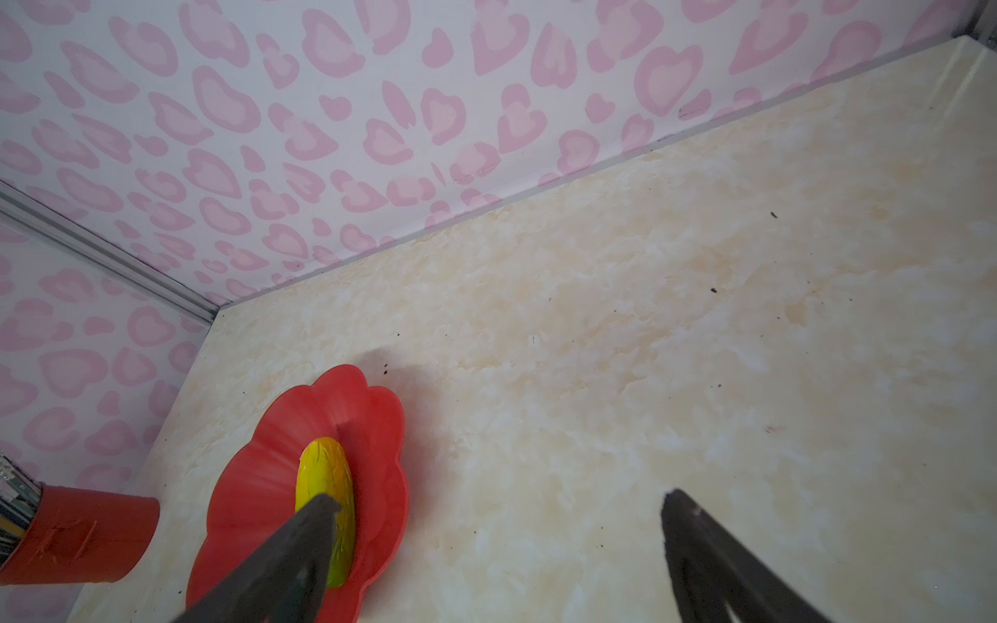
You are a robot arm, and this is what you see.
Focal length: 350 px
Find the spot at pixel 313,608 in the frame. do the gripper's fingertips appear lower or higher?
higher
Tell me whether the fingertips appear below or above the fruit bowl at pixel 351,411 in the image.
below
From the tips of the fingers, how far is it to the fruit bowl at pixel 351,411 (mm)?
approx. 347 millimeters
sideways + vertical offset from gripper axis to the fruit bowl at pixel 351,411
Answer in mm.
left: 160 millimeters; down: 185 millimeters
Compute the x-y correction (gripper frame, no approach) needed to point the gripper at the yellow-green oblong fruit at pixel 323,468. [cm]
left: 16.2 centimeters; down: 18.8 centimeters
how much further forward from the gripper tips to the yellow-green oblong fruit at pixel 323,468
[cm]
approx. 17.6 centimeters
